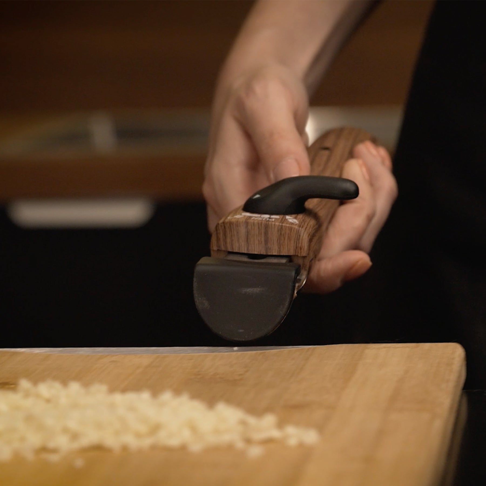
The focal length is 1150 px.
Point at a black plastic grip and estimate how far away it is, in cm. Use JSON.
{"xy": [299, 194], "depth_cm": 55.5}
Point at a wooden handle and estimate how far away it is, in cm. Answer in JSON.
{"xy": [292, 226], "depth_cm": 54.2}
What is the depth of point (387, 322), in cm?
74.2
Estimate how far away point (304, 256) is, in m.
0.54
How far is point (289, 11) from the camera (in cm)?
72.4
